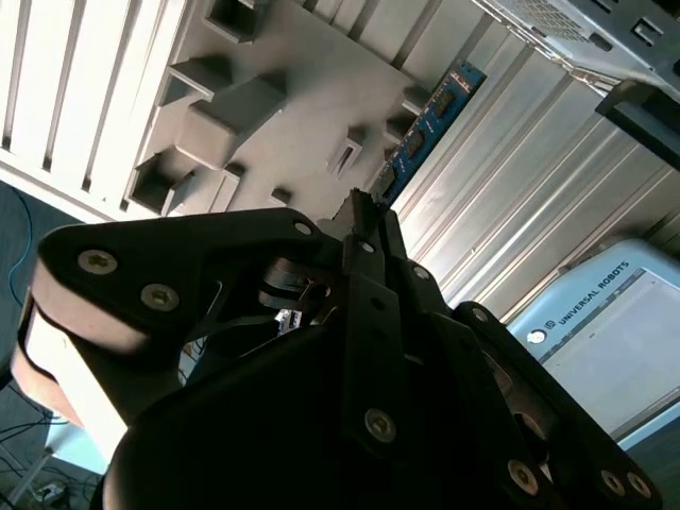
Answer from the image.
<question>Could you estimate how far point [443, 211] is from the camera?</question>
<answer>0.387 meters</answer>
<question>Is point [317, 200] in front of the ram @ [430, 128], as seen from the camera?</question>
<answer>no</answer>
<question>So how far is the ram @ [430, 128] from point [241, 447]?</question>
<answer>0.124 meters</answer>
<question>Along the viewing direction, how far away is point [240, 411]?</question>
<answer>0.066 meters</answer>
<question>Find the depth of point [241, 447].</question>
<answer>0.060 meters</answer>
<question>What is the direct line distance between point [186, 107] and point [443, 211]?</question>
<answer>0.243 meters</answer>
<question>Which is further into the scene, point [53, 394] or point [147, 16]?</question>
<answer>point [147, 16]</answer>
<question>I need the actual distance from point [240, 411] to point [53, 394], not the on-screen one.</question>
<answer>0.048 meters</answer>
